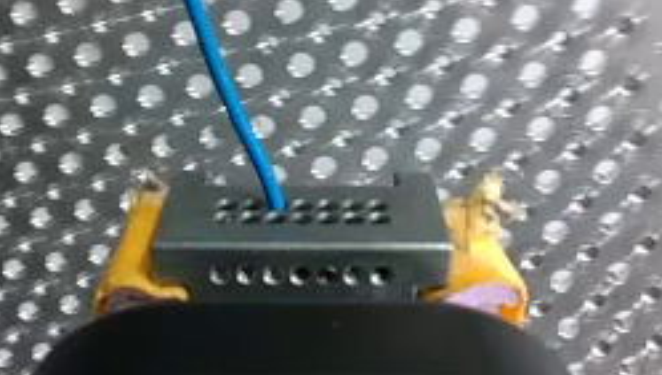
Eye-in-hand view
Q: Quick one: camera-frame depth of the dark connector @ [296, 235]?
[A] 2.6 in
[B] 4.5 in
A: B
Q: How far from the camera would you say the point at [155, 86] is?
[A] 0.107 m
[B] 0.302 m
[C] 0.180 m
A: B
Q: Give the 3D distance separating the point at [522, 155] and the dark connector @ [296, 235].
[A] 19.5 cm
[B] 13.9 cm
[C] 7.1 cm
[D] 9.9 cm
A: A
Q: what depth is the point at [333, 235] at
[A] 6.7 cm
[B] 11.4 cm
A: B
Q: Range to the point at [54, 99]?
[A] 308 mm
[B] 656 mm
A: A
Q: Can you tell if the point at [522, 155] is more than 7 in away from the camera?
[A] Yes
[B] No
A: A
